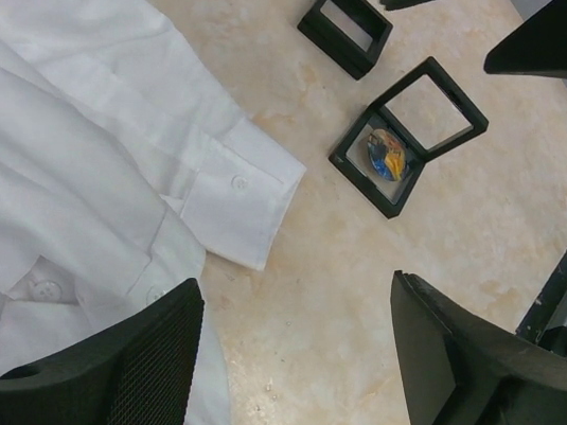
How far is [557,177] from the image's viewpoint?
0.517 meters

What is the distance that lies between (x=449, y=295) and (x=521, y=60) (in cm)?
18.6

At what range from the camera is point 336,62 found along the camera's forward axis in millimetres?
389

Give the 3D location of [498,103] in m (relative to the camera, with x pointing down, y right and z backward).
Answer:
(-0.122, 0.242, -0.506)

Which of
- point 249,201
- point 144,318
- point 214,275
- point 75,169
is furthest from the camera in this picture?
point 249,201

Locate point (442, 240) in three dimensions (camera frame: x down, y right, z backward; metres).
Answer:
(0.023, 0.134, -0.378)

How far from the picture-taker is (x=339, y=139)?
360mm

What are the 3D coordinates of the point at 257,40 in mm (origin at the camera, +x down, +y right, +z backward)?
(-131, -20, -353)

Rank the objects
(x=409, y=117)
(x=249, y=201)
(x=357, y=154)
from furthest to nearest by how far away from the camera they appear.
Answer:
(x=409, y=117) > (x=357, y=154) > (x=249, y=201)

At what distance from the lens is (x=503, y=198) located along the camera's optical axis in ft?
1.460

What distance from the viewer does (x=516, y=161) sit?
48.1 centimetres

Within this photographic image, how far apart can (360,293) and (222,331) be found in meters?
0.106

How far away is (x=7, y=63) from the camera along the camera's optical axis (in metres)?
0.223

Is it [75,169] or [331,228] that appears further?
[331,228]

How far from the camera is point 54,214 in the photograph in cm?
15.7

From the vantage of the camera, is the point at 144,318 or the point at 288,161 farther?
the point at 288,161

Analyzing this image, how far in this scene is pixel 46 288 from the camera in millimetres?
201

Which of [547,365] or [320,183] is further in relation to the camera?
[320,183]

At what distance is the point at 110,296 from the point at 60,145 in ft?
0.225

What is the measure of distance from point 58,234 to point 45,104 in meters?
0.072

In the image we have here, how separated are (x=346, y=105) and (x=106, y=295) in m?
0.268

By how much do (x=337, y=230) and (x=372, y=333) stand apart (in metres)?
0.075

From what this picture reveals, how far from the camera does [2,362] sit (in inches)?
6.97
